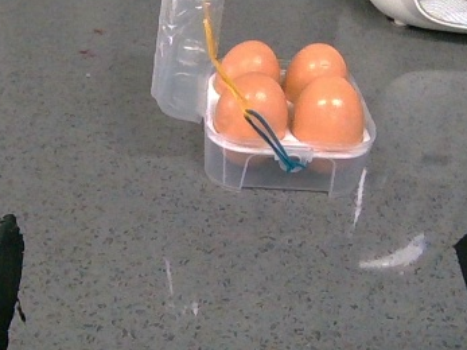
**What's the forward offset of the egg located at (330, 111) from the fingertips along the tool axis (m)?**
It's 0.187 meters.

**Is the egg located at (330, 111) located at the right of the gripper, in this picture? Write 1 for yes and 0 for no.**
1

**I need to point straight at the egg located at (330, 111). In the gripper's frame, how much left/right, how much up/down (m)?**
Move the gripper 0.069 meters right and 0.076 meters down.

